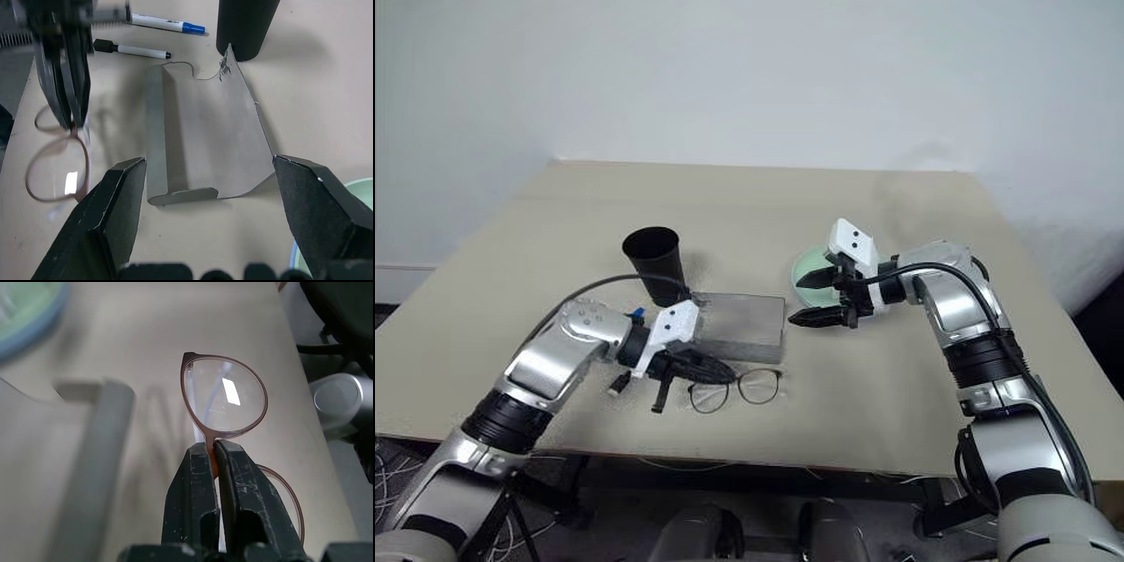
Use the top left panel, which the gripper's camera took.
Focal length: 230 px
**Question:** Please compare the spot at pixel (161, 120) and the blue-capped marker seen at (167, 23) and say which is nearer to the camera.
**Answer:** That's the spot at pixel (161, 120).

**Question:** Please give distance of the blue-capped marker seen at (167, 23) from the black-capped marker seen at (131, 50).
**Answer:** Best guess: 3in.

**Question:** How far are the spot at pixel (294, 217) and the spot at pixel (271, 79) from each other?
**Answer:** Close to 8in.

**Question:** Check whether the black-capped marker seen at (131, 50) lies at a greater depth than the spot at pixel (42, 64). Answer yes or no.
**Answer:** Yes

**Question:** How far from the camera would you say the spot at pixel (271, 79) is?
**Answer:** Estimated at 10in.

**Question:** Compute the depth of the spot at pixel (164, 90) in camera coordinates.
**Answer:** Roughly 10in from the viewpoint.

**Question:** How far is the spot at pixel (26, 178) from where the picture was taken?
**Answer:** Around 8in.

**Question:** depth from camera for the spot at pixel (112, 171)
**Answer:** 3in, roughly.

